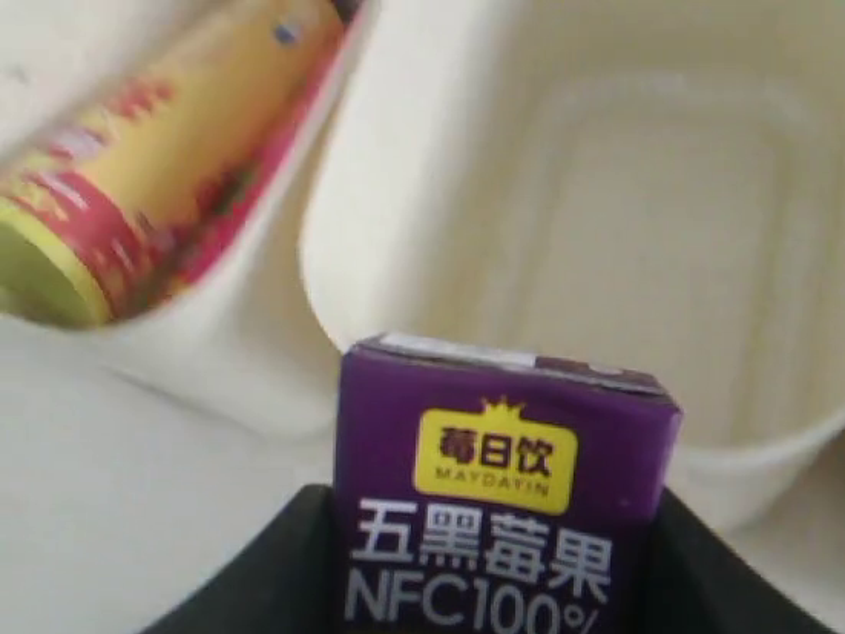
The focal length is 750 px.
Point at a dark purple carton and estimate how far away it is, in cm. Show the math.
Pixel: (499, 475)
Edge pixels: (339, 534), (642, 557)
Size in pixels = sqrt((642 - 339)^2 + (557 - 534)^2) = 304 px
True size: about 4.0 cm
Distance = focal length * true size / size in pixels = 750 * 4.0 / 304 = 9.9 cm
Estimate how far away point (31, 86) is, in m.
0.361
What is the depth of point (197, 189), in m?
0.376
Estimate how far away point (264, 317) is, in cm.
28.0
